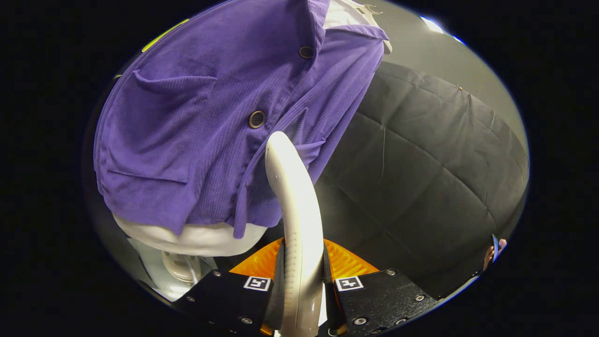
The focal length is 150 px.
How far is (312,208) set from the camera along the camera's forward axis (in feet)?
0.381

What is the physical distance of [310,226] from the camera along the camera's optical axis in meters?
0.110

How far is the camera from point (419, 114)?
0.489 metres

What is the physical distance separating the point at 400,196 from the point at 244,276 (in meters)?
0.577

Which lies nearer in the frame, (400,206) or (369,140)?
(400,206)

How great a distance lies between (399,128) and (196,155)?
696 mm

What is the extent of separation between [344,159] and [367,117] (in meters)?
0.270

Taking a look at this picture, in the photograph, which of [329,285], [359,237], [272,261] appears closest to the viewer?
[329,285]

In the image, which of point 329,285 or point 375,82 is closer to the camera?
point 329,285

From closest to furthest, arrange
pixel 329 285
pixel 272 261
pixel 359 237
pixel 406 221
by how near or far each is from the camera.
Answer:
pixel 329 285 < pixel 272 261 < pixel 406 221 < pixel 359 237

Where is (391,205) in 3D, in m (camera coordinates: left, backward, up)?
(-0.330, -0.501, -0.134)

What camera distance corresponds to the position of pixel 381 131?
0.590 m

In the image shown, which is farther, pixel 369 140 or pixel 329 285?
pixel 369 140

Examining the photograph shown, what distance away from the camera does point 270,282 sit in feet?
0.205

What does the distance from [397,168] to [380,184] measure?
0.097 meters

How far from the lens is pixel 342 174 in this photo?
25.75 inches

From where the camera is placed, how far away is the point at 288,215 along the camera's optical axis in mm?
115

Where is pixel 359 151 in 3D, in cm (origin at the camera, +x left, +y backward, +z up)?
(-24.2, -62.8, 11.3)

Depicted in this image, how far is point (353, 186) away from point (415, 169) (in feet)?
0.889

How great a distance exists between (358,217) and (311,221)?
1.743 ft

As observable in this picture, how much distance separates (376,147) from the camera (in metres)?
0.586

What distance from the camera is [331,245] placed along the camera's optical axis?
0.119m

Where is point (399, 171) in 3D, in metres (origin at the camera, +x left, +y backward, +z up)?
(-0.365, -0.506, 0.014)
